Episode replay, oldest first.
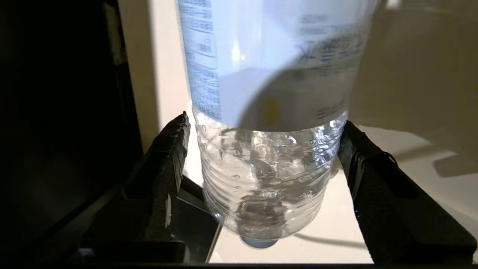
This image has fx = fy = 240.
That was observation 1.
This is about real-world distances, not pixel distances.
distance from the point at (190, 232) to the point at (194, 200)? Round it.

5 centimetres

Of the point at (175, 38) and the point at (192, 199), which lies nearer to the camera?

the point at (175, 38)

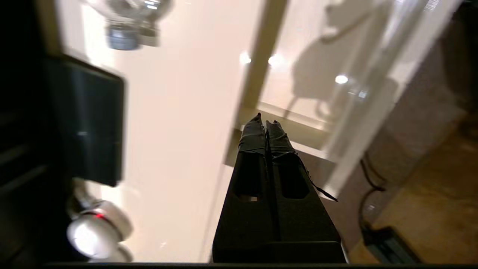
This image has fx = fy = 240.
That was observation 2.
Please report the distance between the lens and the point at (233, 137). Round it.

32 centimetres

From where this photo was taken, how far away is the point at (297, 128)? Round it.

38 centimetres

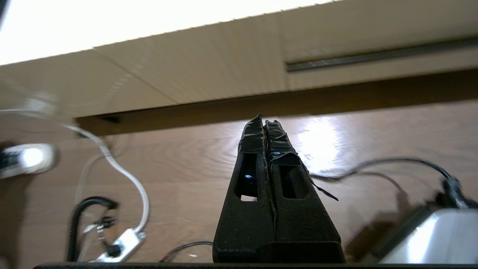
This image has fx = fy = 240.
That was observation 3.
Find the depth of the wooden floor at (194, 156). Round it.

78 centimetres

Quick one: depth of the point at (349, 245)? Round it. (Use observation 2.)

97 centimetres

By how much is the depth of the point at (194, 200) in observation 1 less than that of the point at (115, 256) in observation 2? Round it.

37 centimetres

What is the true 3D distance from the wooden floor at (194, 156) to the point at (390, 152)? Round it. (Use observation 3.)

56 centimetres

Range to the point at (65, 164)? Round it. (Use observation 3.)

90 centimetres

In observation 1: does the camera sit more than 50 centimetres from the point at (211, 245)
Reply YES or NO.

NO

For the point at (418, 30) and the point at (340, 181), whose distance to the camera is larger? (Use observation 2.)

the point at (340, 181)

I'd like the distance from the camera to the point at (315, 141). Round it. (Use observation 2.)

37 centimetres

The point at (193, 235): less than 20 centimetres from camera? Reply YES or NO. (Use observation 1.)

NO

